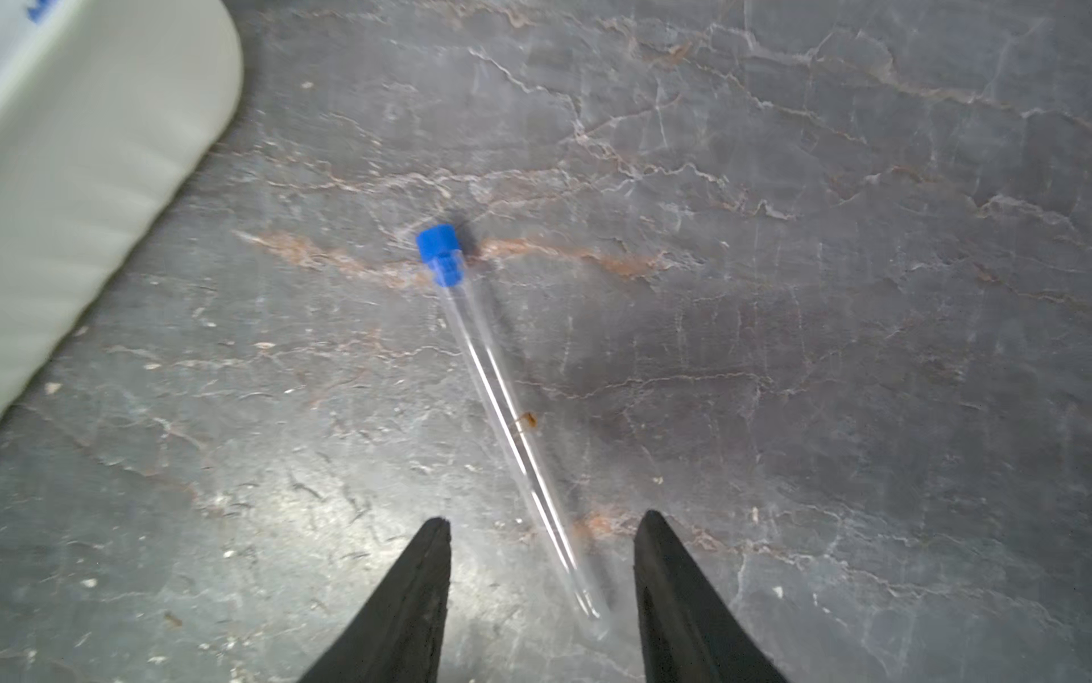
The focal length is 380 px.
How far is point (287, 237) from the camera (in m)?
0.160
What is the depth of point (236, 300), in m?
0.159
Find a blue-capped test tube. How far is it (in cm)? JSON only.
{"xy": [438, 243], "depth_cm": 15.5}
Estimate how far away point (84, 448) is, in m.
0.158
